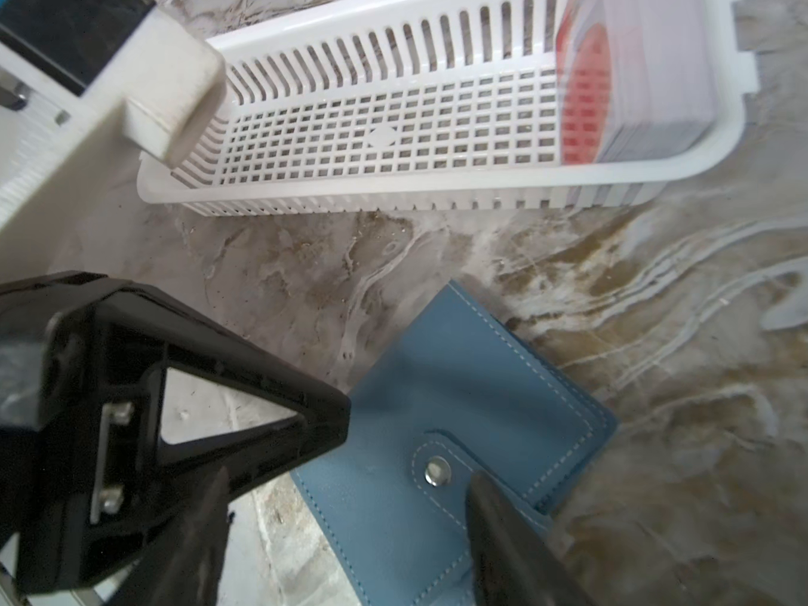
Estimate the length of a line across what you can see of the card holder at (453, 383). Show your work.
Physical size ≈ 10.6 cm
Edges: (349, 579), (536, 356)
Apparent size = √((536 − 349)² + (579 − 356)²) = 291 px
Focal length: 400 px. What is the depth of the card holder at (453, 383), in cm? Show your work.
Distance = focal length × physical size ÷ apparent size = 400 × 10.6 ÷ 291 = 14.6 cm
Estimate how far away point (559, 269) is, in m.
0.168
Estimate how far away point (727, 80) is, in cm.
12.6
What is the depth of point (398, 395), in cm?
16.3
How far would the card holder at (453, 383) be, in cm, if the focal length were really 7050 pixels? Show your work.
Distance = focal length × physical size ÷ apparent size = 7050 × 10.6 ÷ 291 = 256.8 cm
